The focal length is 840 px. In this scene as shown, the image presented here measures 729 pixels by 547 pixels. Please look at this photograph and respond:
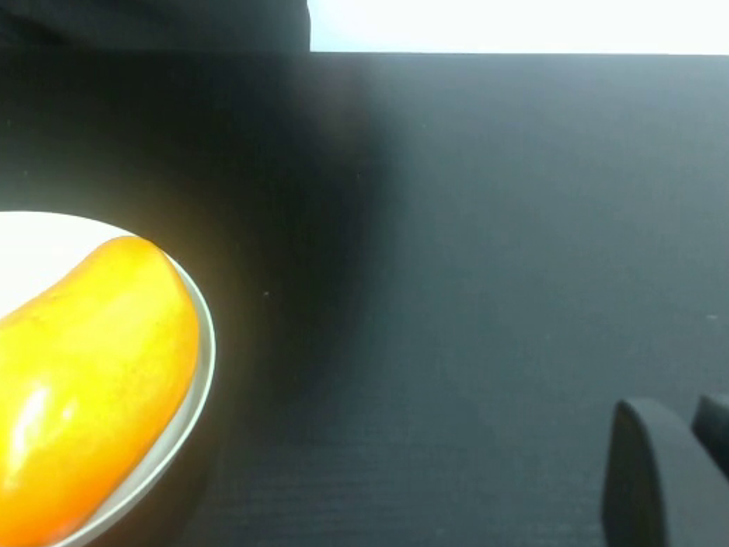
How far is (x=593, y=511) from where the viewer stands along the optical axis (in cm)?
31.8

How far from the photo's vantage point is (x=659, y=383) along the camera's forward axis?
1.219 ft

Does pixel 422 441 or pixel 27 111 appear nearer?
pixel 422 441

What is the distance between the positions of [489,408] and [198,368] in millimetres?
122

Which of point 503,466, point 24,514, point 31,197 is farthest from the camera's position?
point 31,197

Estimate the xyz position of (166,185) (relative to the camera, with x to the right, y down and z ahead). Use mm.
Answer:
(-108, -48, 462)

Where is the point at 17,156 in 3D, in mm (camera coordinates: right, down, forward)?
(-194, -65, 475)

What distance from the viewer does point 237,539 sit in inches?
11.74

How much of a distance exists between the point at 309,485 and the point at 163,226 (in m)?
0.178

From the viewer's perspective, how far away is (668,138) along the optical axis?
538 mm

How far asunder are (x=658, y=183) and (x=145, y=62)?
33.9 cm

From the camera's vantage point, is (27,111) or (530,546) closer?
(530,546)

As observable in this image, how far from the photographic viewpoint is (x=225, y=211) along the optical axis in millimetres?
449

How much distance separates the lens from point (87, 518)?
28.2cm

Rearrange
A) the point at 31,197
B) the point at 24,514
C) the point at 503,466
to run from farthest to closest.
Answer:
the point at 31,197 → the point at 503,466 → the point at 24,514

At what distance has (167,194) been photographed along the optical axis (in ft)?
1.498

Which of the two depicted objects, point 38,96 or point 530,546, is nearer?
point 530,546

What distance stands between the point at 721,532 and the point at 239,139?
0.451 m

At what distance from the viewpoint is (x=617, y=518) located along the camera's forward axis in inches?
4.46

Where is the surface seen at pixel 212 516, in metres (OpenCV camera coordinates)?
(-0.055, 0.088, 0.304)

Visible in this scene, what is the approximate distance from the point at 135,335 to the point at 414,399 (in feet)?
0.396

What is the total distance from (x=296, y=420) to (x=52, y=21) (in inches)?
16.20

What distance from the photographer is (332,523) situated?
0.306 metres
